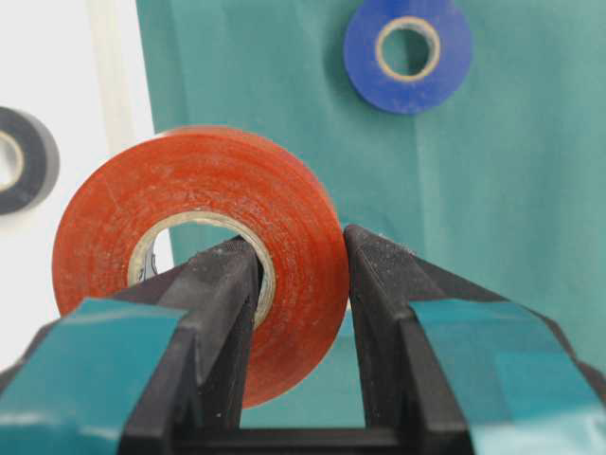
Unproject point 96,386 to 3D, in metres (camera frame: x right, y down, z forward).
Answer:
(-0.024, 0.020, 0.073)

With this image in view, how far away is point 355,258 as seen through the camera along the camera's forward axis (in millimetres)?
139

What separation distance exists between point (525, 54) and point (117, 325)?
1.165 ft

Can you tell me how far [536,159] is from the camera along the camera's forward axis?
38.0cm

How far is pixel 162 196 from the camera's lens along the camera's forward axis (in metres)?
0.141

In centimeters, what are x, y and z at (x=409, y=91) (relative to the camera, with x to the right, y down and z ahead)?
(6.9, -7.8, 36.1)

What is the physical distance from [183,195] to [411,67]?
26.8 centimetres

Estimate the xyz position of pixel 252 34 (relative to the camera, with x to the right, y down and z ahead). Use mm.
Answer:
(-27, -117, 377)

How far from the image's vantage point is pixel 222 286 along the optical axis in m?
0.112

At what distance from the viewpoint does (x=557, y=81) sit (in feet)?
1.229

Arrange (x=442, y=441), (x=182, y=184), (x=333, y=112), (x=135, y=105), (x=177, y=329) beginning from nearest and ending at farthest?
(x=442, y=441) < (x=177, y=329) < (x=182, y=184) < (x=135, y=105) < (x=333, y=112)

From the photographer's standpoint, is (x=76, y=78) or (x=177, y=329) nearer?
(x=177, y=329)

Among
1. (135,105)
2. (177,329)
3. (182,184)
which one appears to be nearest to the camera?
(177,329)

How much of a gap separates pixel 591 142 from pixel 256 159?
31.0cm

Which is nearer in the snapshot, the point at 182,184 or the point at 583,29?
the point at 182,184

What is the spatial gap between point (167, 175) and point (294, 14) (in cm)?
26.6

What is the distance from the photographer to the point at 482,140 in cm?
38.0

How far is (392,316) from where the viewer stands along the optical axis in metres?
0.095

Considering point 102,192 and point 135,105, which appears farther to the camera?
point 135,105

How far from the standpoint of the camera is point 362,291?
12.9cm

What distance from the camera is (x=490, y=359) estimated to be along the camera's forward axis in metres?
0.078

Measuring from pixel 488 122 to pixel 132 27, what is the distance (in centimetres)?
22.2

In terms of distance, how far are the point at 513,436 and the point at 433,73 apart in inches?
12.62
